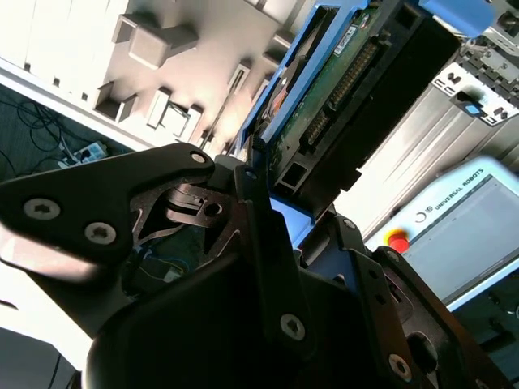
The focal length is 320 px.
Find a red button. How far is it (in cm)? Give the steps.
Position in the image: (399, 242)
Endpoints: (392, 235), (406, 249)
Size in pixels = sqrt((406 - 392)^2 + (249 - 235)^2) = 20 px
Actual size ≈ 3.1 cm
Distance from the camera = focal length * actual size / size in pixels = 320 * 3.1 / 20 = 49.6 cm
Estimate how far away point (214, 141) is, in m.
0.462
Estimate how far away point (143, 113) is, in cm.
44.6
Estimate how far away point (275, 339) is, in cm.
6.3
